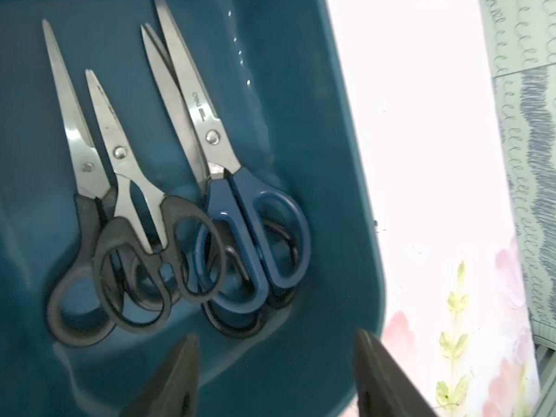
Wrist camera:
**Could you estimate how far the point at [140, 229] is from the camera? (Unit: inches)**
5.9 in

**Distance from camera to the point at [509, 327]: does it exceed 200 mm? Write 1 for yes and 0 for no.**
1

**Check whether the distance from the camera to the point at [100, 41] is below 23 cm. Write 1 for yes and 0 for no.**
1

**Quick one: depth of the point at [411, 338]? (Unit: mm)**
286 mm

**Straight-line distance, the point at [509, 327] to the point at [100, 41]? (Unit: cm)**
47.3 cm

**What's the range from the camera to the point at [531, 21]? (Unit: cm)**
33.9 cm

